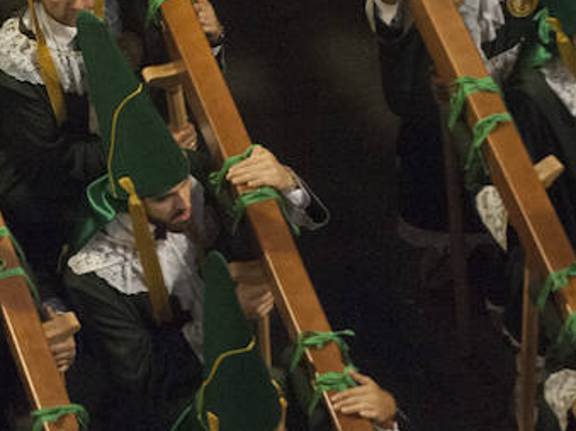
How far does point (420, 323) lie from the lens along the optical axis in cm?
1749

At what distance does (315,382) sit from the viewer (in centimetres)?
1439

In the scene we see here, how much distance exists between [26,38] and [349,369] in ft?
5.90

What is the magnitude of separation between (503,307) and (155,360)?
2.20m

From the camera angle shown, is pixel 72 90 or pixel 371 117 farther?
pixel 371 117

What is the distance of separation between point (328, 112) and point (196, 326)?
3478 millimetres

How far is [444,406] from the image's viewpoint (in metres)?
17.1

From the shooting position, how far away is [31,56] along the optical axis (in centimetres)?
1560

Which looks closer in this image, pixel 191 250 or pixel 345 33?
pixel 191 250

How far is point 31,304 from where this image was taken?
14692 millimetres

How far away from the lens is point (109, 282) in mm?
14869

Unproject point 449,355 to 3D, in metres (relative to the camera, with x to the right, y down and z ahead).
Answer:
(0.52, 0.45, 17.30)

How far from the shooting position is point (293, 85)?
61.3 feet

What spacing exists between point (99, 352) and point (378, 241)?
290cm

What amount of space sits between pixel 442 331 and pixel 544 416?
2618 mm

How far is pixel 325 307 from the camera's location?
17511mm

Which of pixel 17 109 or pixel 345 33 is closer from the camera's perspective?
pixel 17 109

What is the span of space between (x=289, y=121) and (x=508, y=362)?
65.7 inches

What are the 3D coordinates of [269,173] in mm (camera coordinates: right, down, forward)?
(-52, -116, 15011)

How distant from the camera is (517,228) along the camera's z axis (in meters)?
14.8

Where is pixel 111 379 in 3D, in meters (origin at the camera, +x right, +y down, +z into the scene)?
(-0.50, 0.47, 15.32)
